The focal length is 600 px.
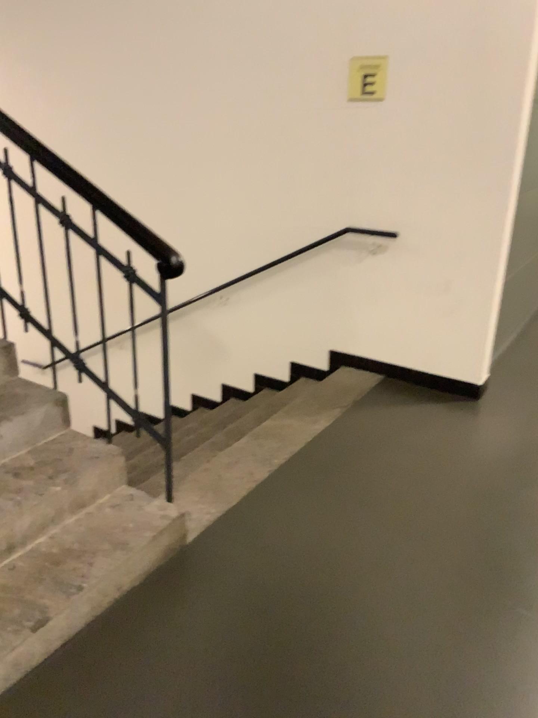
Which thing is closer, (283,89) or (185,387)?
(283,89)

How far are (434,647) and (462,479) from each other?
39.0 inches

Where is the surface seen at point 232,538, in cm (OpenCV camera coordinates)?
(-13, 70, 226)

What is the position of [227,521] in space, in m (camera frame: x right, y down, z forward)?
(-0.16, 0.67, 2.36)

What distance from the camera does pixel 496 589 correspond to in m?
2.05

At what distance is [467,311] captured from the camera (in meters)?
3.33

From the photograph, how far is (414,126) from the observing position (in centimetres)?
321

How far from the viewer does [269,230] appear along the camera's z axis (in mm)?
3893

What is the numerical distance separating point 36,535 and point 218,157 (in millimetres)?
2746

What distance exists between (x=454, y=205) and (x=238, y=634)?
2.41m

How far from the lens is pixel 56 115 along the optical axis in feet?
15.2

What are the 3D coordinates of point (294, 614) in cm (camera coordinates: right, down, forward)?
(8, 84, 192)

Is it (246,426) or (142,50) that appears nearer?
(246,426)

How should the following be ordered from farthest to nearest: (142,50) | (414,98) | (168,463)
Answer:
1. (142,50)
2. (414,98)
3. (168,463)

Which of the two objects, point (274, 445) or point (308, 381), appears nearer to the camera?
point (274, 445)

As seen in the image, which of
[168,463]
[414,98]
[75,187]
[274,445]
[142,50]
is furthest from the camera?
[142,50]

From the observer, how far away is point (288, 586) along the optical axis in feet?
6.68

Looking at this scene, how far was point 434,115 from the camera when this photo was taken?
314cm

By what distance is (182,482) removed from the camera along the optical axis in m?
2.66

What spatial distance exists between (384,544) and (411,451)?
74 centimetres

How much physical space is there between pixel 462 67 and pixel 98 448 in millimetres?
2518

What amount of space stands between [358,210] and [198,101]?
1.31 meters

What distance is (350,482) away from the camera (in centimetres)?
264
